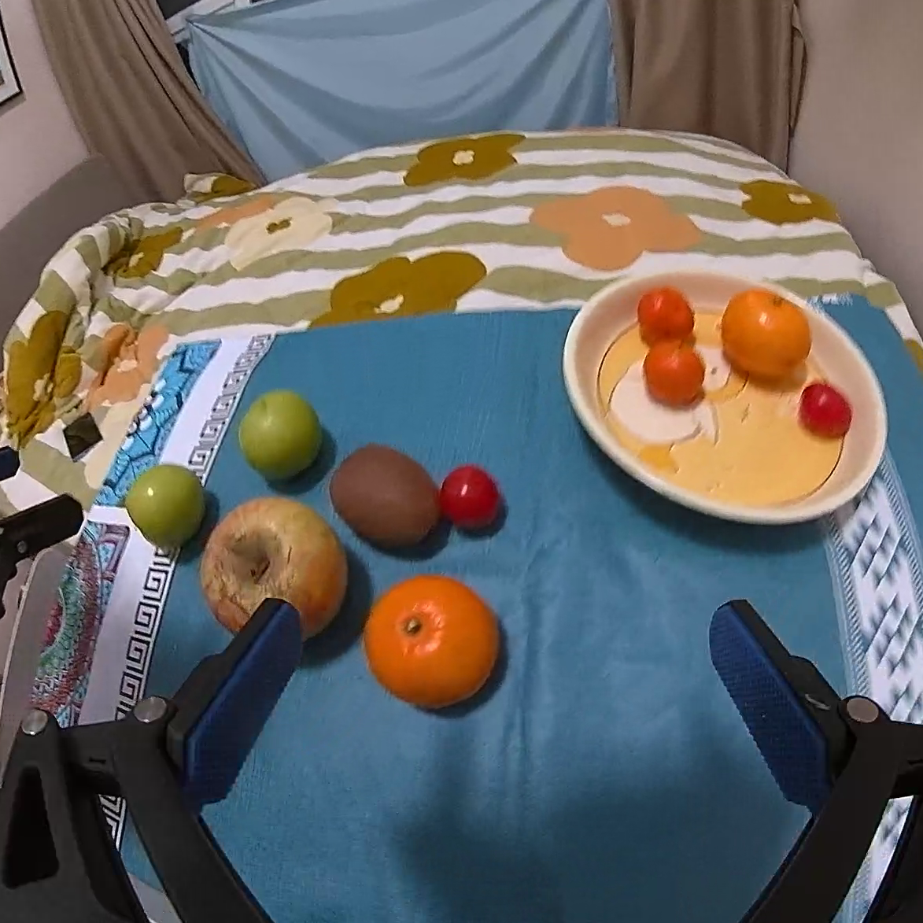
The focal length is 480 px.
### If the gripper ignored the item closer to the image's top edge, which of the cherry tomato located at (470, 496) or the orange located at (430, 636) would it pick?
the orange

### From the camera's view, a person staring at the cherry tomato located at (470, 496) hears 'look at the green fruit located at (282, 433)'. Which way do they turn, right or left?
left

### Would moving the green fruit located at (282, 433) leftward in the camera view bring it horizontally closer to the orange located at (430, 636)?
no

### Which of the orange located at (430, 636) or the cherry tomato located at (470, 496) survives longer if the picture is cropped downward from its top?
the orange

